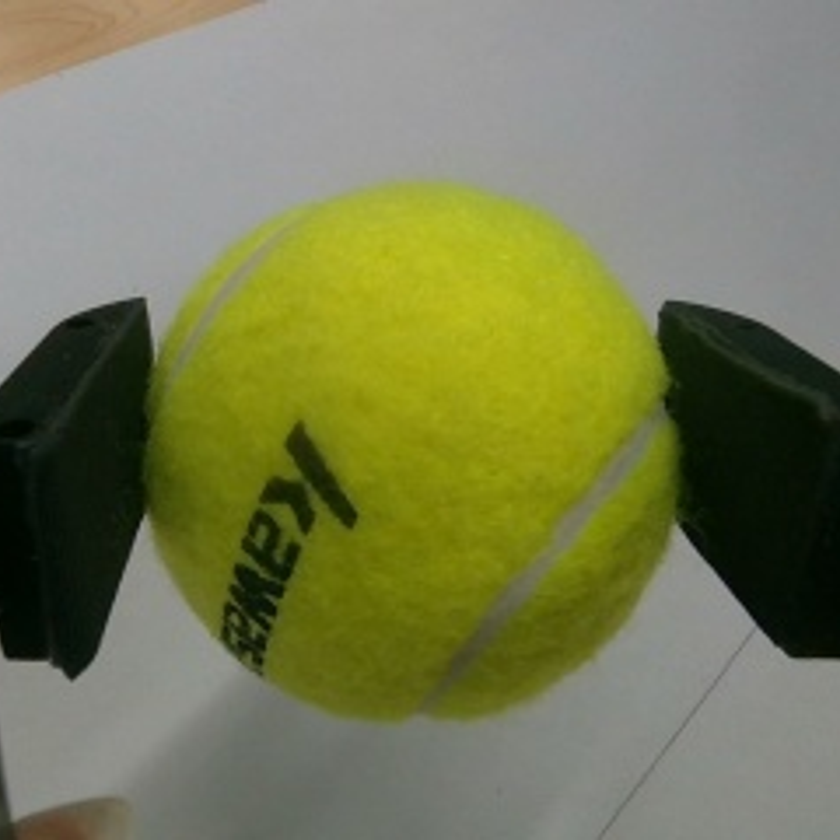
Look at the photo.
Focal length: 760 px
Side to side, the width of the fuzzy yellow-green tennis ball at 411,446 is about 5.3 cm.
